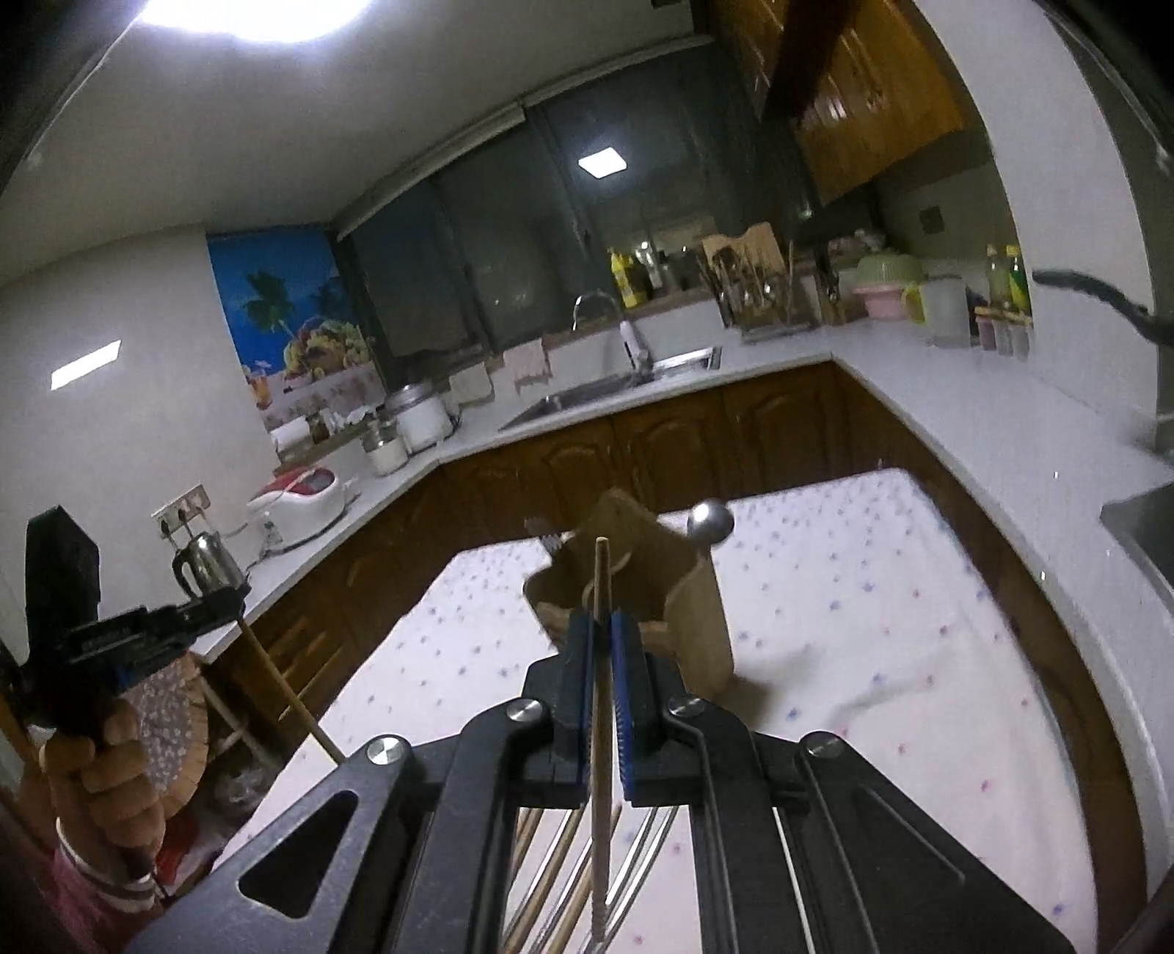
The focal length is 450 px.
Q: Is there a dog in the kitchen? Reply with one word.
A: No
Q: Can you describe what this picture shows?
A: It shows a kitchen with wooden cabinets and pale counters, seen from behind a black gripper holding a stick near an open brown container on a cloth-covered table, with a hand holding another black device at the left.
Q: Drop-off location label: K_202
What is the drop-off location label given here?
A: K_202
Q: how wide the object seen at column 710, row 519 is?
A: 0.035 metres
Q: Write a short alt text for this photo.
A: A black gripper holds a thin stick above a table with a spotted white cloth in a kitchen.
